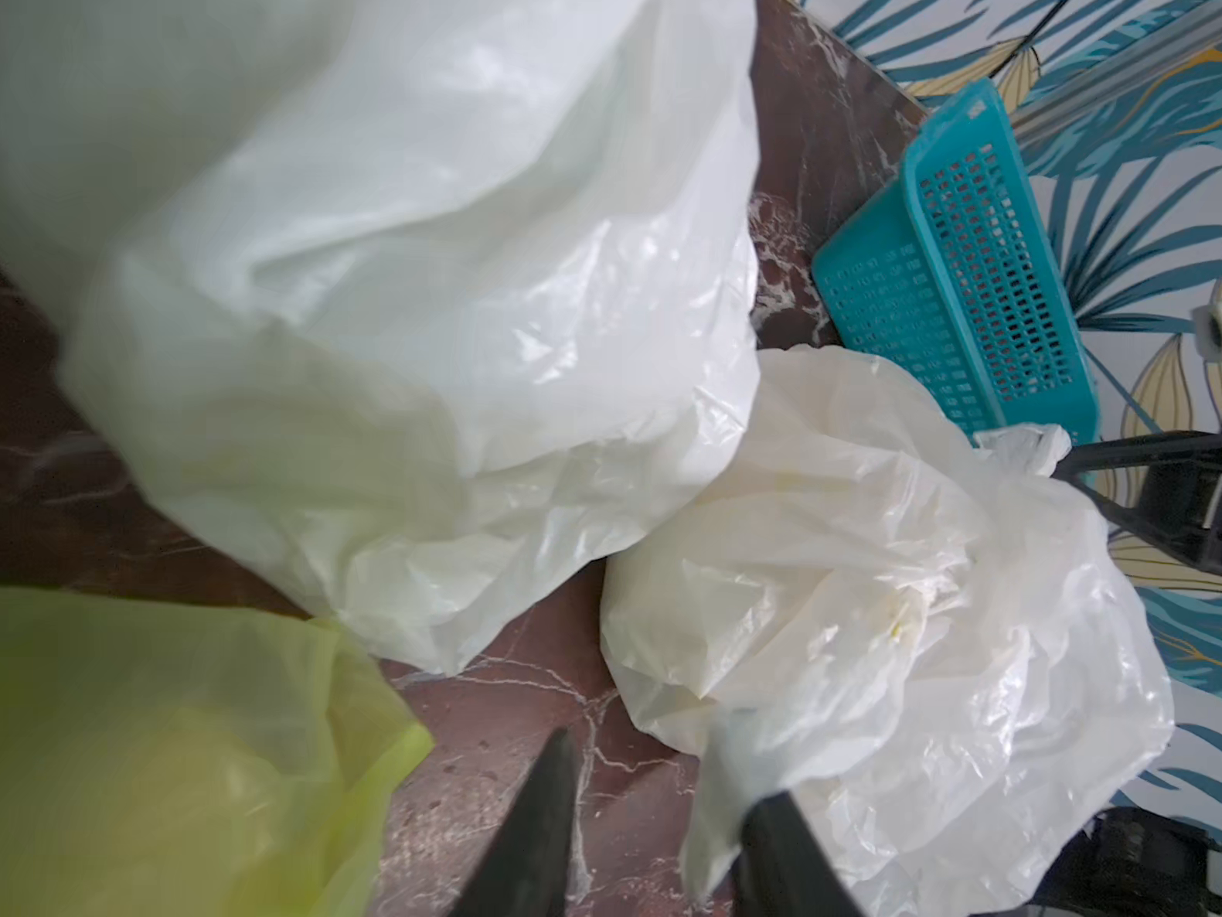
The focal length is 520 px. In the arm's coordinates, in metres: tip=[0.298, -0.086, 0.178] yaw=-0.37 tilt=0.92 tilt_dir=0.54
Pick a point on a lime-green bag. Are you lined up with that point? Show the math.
Lime-green bag: pixel (159, 760)
Spot straight below the gripper: (435, 656)
Error right in the picture ≈ -0.070 m
Error up in the picture ≈ -0.007 m
Picture right, in the arm's axes = (cos(yaw), sin(yaw)) = (cos(-0.37), sin(-0.37)) = (0.932, -0.362)
Picture up, in the arm's axes = (-sin(yaw), cos(yaw)) = (0.362, 0.932)
Move = error right × picture right + error up × picture up = -0.070 × (0.932, -0.362) + (-0.007) × (0.362, 0.932) = (-0.068, 0.019) m
New position = tip + move = (0.298, -0.086) + (-0.068, 0.019) = (0.230, -0.067) m
Distance to move = √((-0.068)² + 0.019²) = 0.071 m
Lined up (within 0.02 m)? 0.071 ≥ 0.02, so no
